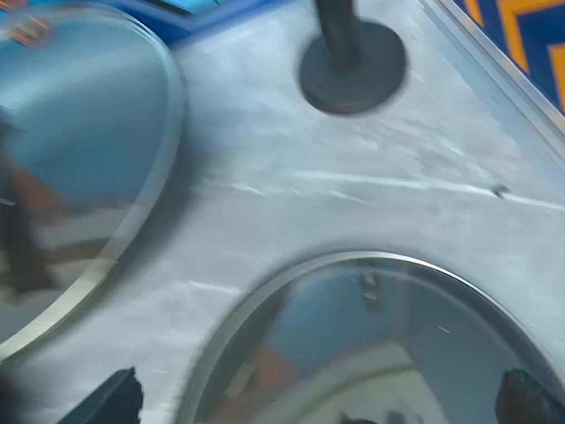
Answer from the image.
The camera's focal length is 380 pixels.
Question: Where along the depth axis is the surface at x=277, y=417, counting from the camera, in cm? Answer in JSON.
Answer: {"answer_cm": 26.2}

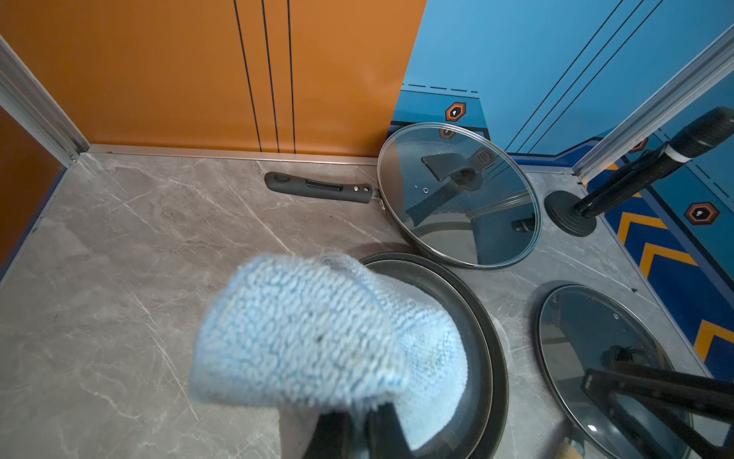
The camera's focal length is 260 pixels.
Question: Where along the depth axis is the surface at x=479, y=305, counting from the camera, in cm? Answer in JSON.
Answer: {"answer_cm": 40.5}

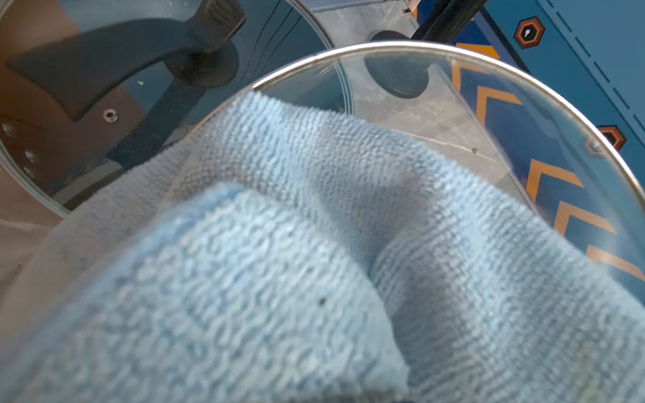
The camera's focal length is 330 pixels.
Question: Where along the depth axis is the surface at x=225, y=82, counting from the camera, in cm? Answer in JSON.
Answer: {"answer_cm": 27.9}

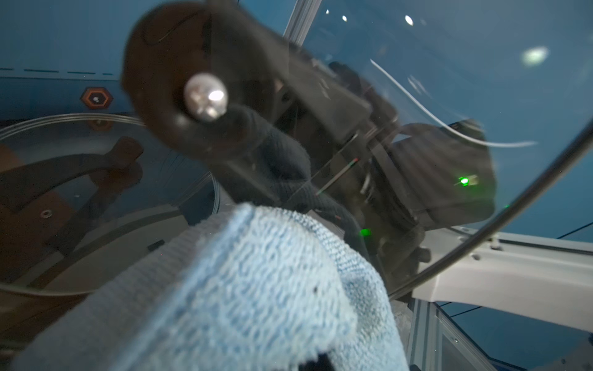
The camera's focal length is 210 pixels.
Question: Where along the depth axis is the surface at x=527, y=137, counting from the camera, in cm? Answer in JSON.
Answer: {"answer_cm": 40.9}

